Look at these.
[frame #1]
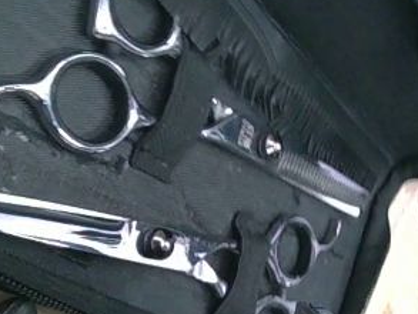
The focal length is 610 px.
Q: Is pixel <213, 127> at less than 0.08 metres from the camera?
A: No.
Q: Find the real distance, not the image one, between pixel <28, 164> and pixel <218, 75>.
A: 0.067 metres.
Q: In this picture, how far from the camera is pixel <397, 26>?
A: 0.193 metres.
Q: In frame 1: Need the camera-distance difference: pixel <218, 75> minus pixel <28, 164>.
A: 0.042 metres.
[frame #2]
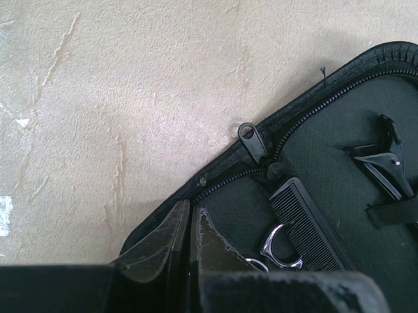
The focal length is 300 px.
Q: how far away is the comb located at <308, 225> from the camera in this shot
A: 0.158 metres.
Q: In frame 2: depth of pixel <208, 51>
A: 0.153 metres.
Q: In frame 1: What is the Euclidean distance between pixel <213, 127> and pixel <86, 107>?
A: 0.044 metres.
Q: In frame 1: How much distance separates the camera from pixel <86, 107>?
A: 0.155 metres.
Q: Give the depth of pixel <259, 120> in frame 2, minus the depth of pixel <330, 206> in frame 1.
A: -0.067 metres.
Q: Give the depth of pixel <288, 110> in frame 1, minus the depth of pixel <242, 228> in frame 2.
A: 0.050 metres.
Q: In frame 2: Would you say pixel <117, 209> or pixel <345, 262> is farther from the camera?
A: Pixel <345, 262>.
